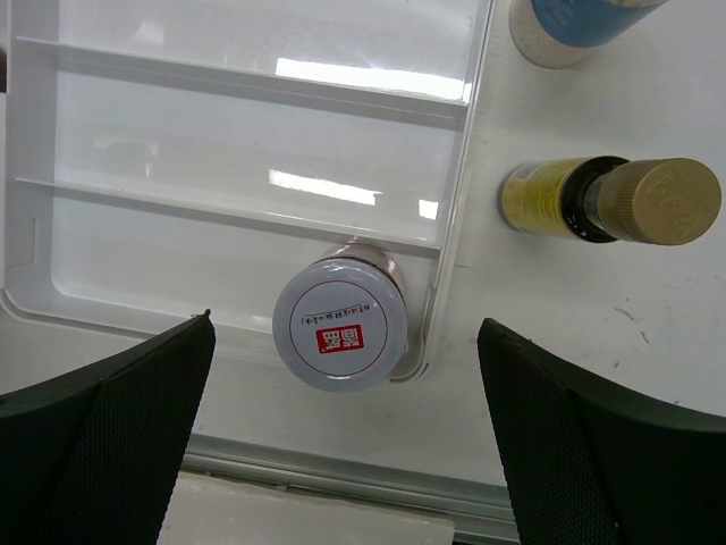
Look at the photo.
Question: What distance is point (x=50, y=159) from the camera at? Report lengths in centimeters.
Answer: 28.9 centimeters

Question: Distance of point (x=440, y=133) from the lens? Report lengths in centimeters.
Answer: 27.6 centimeters

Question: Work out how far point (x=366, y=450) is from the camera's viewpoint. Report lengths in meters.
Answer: 0.326 meters

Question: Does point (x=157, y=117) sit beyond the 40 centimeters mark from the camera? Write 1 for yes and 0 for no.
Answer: 0

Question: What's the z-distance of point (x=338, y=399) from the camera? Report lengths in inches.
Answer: 12.6 inches

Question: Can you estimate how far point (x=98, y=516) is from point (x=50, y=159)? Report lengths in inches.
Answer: 11.2 inches

